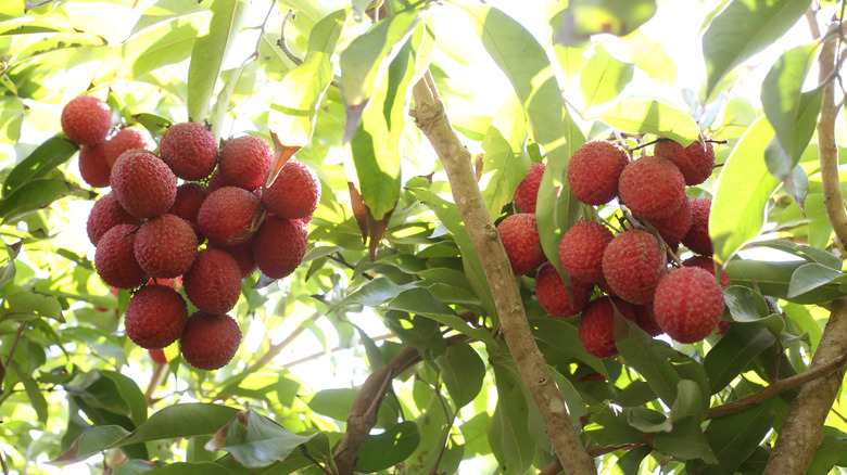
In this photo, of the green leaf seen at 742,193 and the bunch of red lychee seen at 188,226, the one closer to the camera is the green leaf.
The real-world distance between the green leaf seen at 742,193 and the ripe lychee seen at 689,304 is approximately 0.057 m.
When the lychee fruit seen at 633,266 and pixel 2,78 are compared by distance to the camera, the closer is the lychee fruit seen at 633,266.
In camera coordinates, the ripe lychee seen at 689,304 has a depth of 0.507 m.
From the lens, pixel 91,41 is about 0.763 m away.
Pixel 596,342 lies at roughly 0.566 m from the camera.
